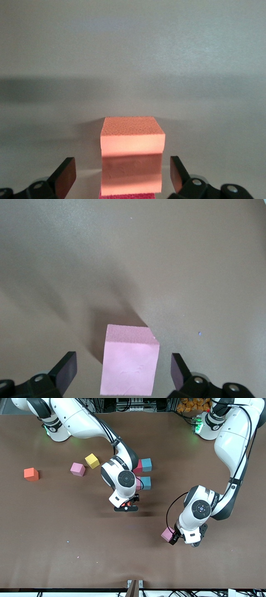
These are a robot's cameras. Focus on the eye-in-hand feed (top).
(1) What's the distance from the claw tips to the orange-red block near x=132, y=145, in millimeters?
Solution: 32 millimeters
